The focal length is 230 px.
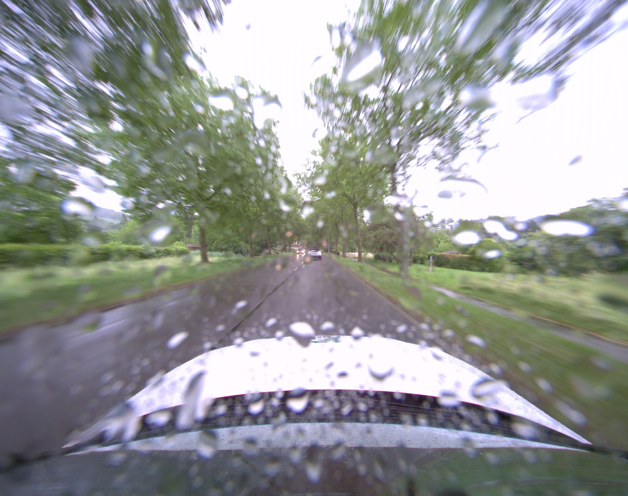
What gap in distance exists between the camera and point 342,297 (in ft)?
24.2

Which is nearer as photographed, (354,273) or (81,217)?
(354,273)

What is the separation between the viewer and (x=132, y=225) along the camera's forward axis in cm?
7484

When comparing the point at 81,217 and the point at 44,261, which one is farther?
the point at 81,217

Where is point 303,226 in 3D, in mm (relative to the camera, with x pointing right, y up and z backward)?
(-4420, 5749, -68084)

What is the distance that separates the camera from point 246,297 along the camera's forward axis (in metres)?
7.31

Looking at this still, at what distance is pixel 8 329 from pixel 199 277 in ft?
22.9

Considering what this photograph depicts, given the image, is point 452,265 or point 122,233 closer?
point 452,265

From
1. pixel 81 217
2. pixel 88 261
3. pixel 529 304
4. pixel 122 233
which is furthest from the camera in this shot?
pixel 122 233

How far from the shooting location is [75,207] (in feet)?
81.3

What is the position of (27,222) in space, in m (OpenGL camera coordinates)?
(-26.87, 2.17, -21.70)

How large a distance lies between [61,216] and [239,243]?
36179 millimetres

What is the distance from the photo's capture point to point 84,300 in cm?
613

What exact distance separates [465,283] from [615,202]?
18711 mm

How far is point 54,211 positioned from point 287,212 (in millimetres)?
25047

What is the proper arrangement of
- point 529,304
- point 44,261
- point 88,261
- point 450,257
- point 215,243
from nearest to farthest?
point 529,304
point 44,261
point 88,261
point 450,257
point 215,243

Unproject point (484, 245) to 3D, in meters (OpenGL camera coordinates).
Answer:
(20.30, 0.15, -28.70)

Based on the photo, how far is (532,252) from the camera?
2751cm

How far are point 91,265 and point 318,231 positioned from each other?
57855mm

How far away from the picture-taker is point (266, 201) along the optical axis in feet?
67.3

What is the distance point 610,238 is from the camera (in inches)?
827

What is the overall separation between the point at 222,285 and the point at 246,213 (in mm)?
15299

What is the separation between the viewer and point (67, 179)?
987cm
